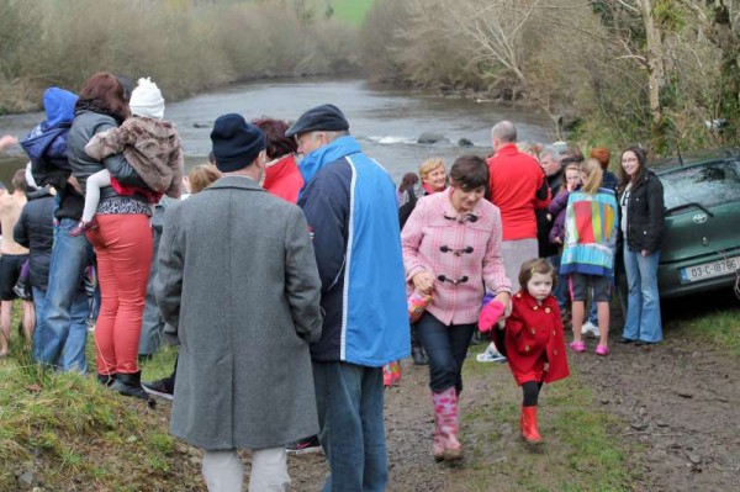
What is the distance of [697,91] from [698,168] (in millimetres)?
5081

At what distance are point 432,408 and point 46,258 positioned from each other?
3.50 m

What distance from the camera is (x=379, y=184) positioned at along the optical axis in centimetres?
448

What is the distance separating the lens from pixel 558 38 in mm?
23578

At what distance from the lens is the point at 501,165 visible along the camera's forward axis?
8.41 metres

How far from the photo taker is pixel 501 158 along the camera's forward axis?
8.43m

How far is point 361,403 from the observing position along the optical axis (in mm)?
4621

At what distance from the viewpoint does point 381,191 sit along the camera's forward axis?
4.48 metres

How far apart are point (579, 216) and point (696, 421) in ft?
8.43

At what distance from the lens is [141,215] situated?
565cm

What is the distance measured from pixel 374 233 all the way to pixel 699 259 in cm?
512

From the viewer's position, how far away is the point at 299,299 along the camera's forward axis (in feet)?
12.9

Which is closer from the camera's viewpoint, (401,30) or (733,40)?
(733,40)

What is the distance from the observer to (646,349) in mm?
8531

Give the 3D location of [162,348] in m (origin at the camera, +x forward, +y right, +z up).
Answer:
(8.87, -1.92, -0.95)

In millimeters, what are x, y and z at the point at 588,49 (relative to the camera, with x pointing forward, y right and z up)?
(21156, 4834, 4330)

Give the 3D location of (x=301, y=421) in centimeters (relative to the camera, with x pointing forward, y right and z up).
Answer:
(397, -28, -73)

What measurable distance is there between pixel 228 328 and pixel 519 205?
495 cm

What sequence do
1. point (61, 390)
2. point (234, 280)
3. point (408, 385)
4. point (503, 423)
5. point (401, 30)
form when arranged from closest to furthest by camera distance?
1. point (234, 280)
2. point (61, 390)
3. point (503, 423)
4. point (408, 385)
5. point (401, 30)

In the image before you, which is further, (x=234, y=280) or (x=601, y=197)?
(x=601, y=197)

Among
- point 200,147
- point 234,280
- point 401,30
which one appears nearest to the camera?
point 234,280

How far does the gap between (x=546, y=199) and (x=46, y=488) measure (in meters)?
5.51

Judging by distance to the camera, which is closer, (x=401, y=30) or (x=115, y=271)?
(x=115, y=271)
